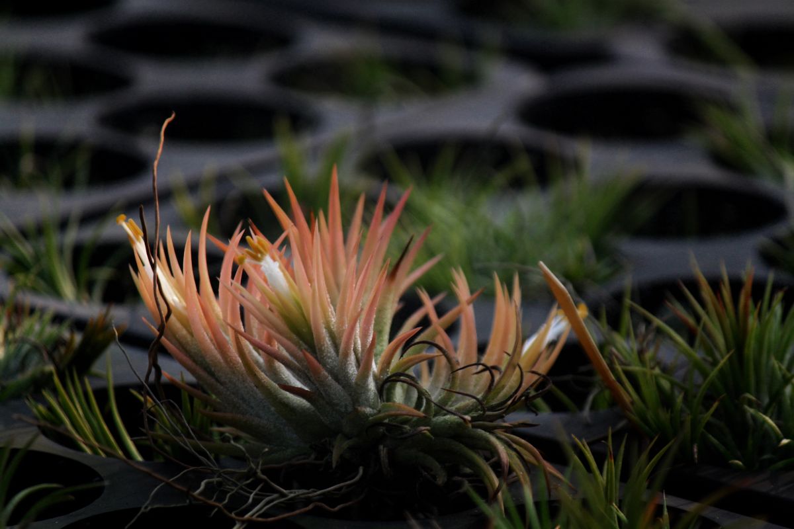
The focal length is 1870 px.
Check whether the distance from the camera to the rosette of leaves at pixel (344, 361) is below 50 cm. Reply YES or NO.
YES

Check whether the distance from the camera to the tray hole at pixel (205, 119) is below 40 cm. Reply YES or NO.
NO

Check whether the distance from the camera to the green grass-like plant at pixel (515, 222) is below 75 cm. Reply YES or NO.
YES

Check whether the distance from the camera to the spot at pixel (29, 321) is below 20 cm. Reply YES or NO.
NO

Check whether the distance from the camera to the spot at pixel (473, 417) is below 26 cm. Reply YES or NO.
NO

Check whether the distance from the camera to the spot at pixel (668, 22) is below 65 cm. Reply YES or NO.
NO

